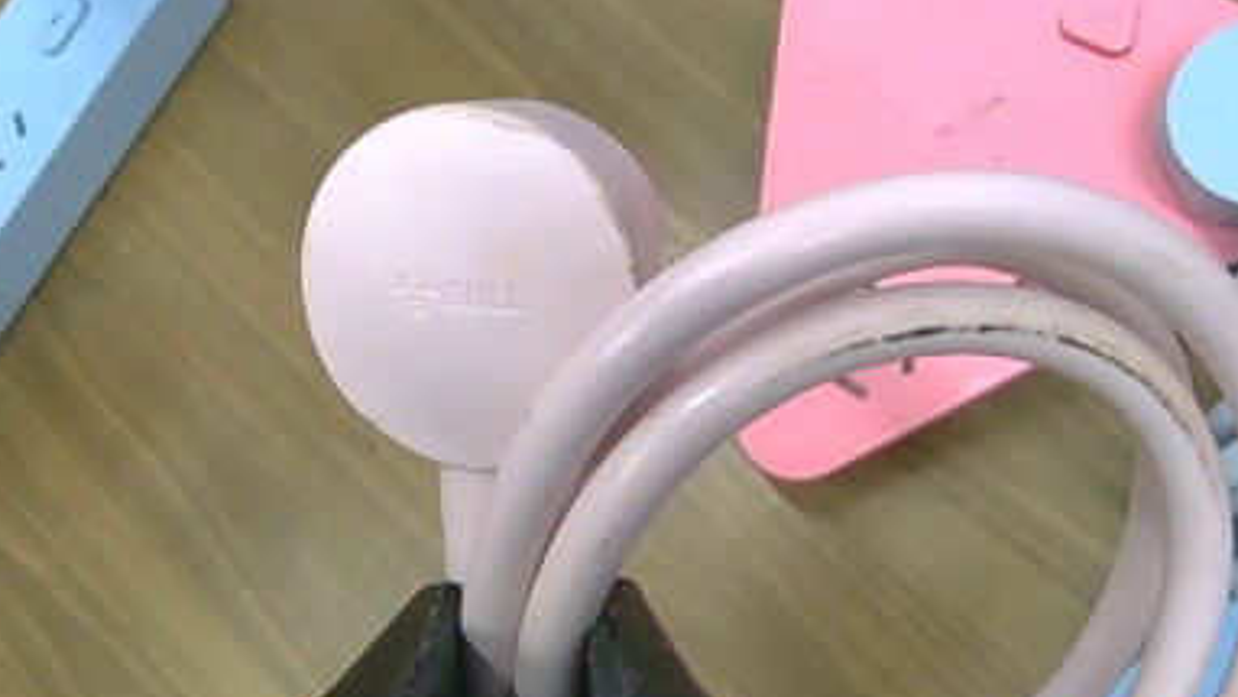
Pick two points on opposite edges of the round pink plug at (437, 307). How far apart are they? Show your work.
Real size: about 3.7 cm
Edges: (366, 420), (561, 110)
Apparent size = sqrt((561 - 366)^2 + (420 - 110)^2) = 366 px
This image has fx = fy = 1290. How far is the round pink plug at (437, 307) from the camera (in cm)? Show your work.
Depth = focal length * real size / apparent size = 1290 * 3.7 / 366 = 13.0 cm
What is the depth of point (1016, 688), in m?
0.283
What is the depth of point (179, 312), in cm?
35.7
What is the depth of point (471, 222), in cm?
12.4
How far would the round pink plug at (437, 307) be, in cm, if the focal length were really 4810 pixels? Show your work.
Depth = focal length * real size / apparent size = 4810 * 3.7 / 366 = 48.6 cm
